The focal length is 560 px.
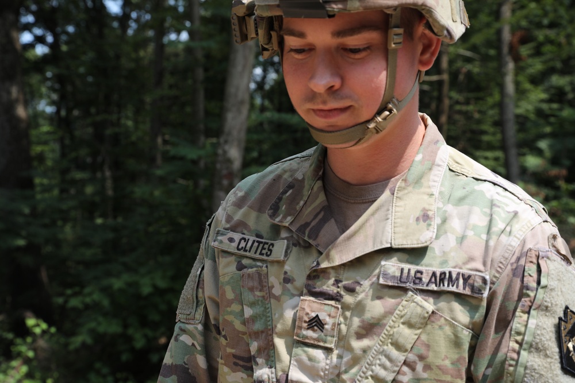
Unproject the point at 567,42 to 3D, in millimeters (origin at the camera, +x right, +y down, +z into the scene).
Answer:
(4366, -2329, 8648)

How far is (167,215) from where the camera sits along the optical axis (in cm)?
736

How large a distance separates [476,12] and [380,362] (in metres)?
9.07

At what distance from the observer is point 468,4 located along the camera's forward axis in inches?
339

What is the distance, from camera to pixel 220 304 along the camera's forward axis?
179 cm

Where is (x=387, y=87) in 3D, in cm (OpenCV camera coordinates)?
(27, -28, 151)

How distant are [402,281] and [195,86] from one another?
8108 millimetres

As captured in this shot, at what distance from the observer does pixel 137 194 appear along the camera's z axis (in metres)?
8.05

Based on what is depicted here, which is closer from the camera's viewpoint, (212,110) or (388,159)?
(388,159)

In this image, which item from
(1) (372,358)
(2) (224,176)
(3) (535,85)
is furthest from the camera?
(3) (535,85)

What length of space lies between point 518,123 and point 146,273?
990cm

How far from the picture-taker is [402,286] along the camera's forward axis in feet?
4.89

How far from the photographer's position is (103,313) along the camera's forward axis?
7.41 meters

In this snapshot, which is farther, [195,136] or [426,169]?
[195,136]

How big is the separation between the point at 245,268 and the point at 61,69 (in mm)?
12249

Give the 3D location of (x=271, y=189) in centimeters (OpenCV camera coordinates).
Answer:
(-5, -1, 189)

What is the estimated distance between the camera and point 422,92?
36.4ft

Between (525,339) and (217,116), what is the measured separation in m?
8.01

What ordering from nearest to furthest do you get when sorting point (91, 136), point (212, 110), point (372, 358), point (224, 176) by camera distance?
point (372, 358) < point (224, 176) < point (212, 110) < point (91, 136)

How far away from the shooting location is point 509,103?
9445mm

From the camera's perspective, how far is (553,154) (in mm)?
11797

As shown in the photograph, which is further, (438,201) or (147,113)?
(147,113)

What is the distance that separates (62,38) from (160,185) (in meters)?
8.64
